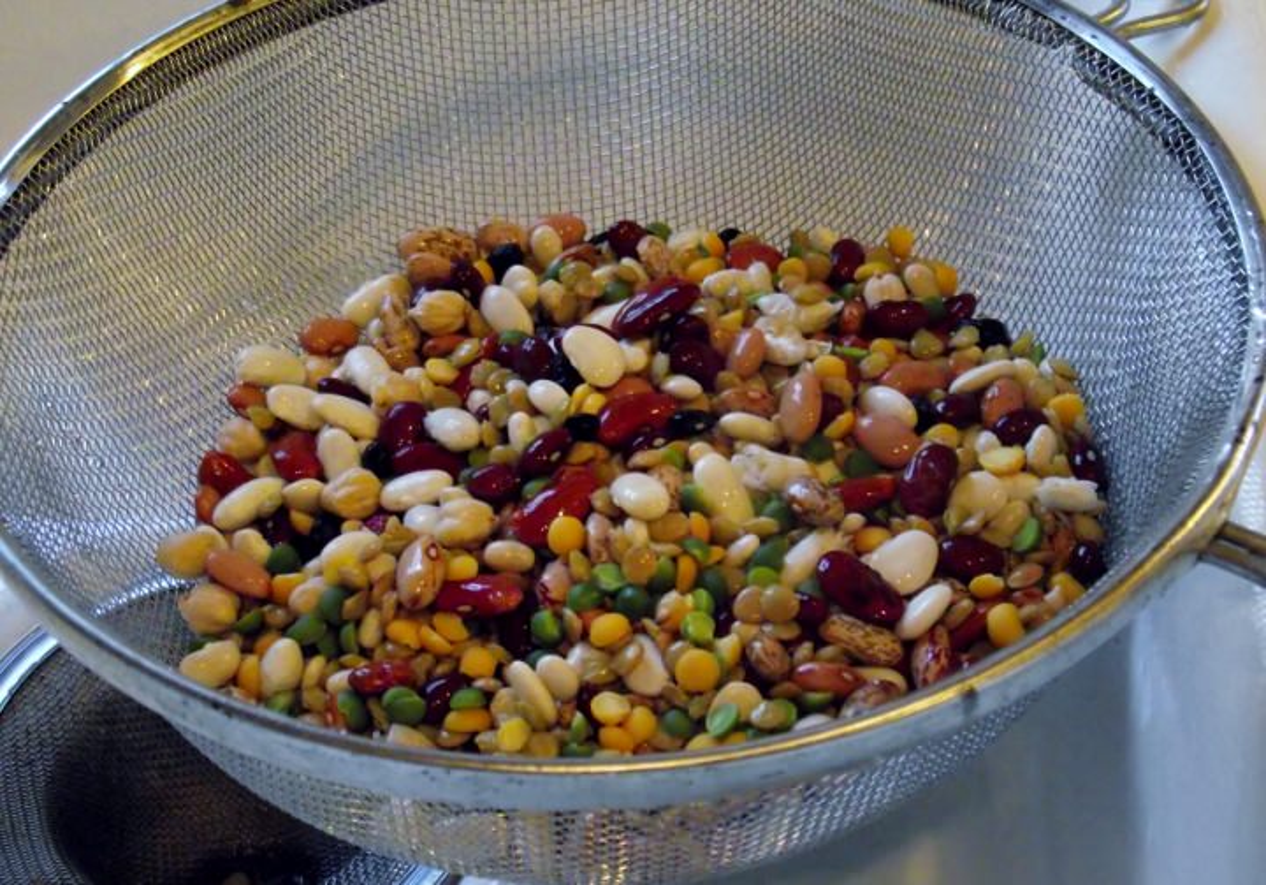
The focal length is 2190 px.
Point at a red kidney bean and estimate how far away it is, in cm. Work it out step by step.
Location: (554, 505)
Opposite edges: (516, 535), (593, 475)
Size in pixels = sqrt((593 - 516)^2 + (535 - 475)^2) = 98 px
Real size: about 1.7 cm
Depth = focal length * real size / size in pixels = 2190 * 1.7 / 98 = 38.0 cm
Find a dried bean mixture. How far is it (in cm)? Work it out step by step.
Location: (630, 490)
Opposite edges: (159, 553), (1094, 447)
Size in pixels = sqrt((1094 - 159)^2 + (553 - 447)^2) = 941 px
Real size: about 16.7 cm
Depth = focal length * real size / size in pixels = 2190 * 16.7 / 941 = 38.9 cm
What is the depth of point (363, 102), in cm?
45.5
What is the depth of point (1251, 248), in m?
0.358
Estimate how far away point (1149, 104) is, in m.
0.396
